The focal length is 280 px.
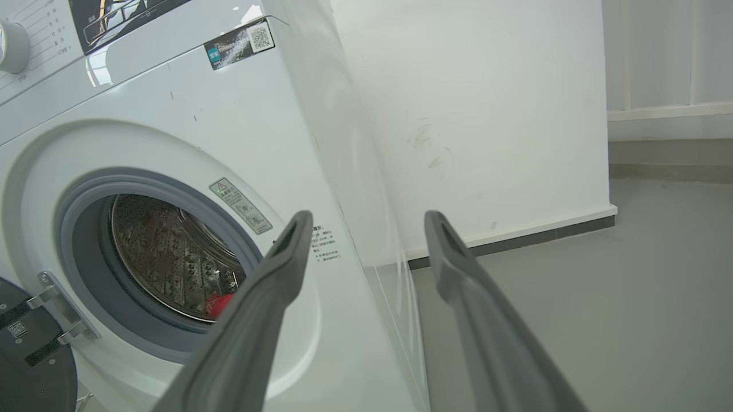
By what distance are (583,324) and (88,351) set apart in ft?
3.300

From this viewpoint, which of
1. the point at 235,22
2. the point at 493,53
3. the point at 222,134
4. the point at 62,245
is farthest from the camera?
the point at 493,53

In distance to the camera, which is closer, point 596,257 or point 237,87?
point 237,87

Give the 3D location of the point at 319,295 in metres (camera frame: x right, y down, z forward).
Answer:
(-0.057, 0.117, 0.357)

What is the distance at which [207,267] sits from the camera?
30.01 inches

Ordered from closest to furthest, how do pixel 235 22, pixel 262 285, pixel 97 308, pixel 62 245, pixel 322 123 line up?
pixel 262 285, pixel 235 22, pixel 322 123, pixel 62 245, pixel 97 308

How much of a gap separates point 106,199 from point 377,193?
45.6 centimetres

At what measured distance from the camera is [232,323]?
0.222 ft

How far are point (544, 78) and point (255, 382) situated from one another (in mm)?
963

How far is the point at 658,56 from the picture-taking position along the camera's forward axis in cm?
105.6

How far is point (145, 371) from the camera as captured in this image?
49.3 centimetres

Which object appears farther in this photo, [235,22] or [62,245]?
[62,245]

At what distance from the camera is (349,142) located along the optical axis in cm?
45.6

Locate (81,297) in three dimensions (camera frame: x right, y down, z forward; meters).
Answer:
(-0.451, 0.152, 0.431)

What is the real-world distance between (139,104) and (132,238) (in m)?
0.395

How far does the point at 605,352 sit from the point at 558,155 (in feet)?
1.768

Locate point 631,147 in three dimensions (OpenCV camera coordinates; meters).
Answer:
(1.213, -0.247, 1.254)

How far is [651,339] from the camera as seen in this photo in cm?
55.4

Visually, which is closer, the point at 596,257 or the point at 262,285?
the point at 262,285

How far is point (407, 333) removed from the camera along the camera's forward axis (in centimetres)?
54.5

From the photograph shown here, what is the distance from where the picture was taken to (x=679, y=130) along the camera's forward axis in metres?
1.177

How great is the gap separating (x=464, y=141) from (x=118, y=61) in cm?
79.8

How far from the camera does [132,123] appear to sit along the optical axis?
11.74 inches
